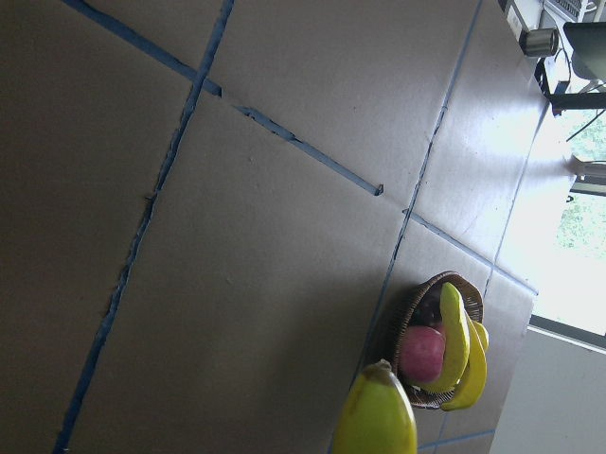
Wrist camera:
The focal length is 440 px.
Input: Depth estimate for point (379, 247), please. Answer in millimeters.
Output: 614
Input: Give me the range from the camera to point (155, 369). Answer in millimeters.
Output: 396
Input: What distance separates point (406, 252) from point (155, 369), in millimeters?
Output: 408
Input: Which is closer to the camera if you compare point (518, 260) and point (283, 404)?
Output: point (283, 404)
